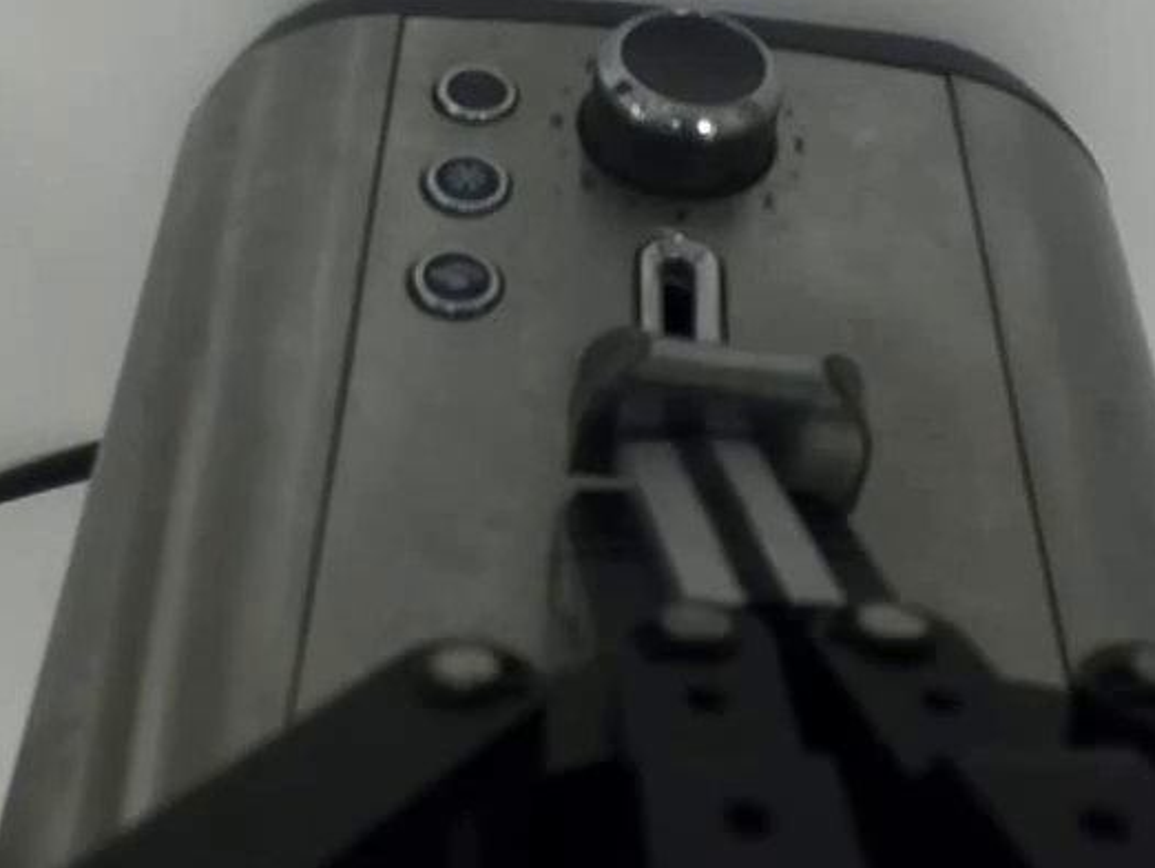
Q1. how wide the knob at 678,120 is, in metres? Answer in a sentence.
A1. For the knob at 678,120, the width is 0.024 m.

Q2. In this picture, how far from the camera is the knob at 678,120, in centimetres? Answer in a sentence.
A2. From the viewpoint of this photo, the knob at 678,120 is 20.3 cm away.

